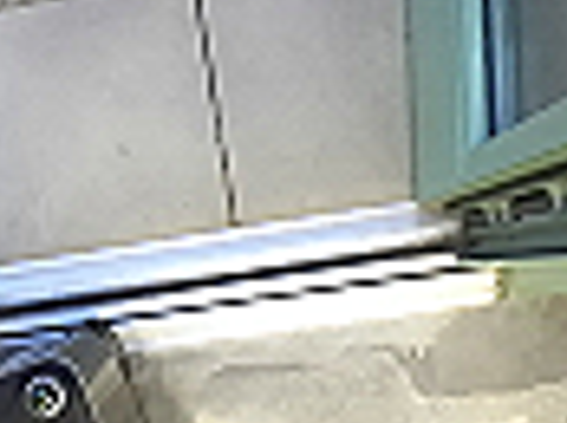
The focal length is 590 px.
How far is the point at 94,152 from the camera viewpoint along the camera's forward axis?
1.06 metres

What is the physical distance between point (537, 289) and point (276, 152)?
1.564 feet

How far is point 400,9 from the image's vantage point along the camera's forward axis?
3.454 feet

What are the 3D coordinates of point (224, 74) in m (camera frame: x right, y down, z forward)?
(-0.107, -0.246, 1.065)

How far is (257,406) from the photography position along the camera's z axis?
1080 millimetres

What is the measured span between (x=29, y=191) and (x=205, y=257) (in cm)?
35.1

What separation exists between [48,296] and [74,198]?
0.624 ft

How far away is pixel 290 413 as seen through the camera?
3.532ft

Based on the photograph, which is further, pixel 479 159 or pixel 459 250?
pixel 459 250

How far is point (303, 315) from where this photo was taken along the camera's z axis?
42.83 inches

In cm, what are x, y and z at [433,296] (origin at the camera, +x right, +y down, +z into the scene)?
(26.4, 15.2, 107.8)

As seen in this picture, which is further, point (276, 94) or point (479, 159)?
point (276, 94)

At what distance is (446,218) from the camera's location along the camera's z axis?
104.1 cm

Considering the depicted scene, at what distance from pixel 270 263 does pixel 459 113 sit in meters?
0.40

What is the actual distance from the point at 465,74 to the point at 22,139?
765mm

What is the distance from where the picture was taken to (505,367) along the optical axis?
1.06m

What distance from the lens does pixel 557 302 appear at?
1.07 meters

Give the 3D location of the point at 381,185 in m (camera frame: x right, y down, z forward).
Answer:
(0.164, -0.044, 1.033)

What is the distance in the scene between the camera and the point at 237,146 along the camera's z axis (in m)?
1.06

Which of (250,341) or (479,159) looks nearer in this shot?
(479,159)

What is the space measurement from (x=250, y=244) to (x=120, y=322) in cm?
29.3
